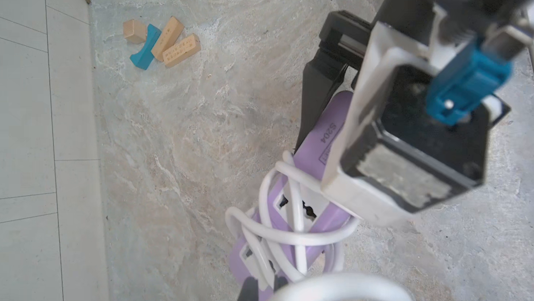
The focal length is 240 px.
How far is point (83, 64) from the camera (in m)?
0.555
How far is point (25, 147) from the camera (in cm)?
44.6
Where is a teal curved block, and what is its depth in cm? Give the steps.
Position in the image: (141, 59)
Edge pixels: (136, 66), (158, 28)
Size in the image = √((158 − 136)² + (66 − 28)²) = 44 px
Physical size ≈ 7.8 cm
Distance = focal length × physical size / size in the image = 240 × 7.8 / 44 = 42.5 cm
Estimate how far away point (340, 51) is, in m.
0.150
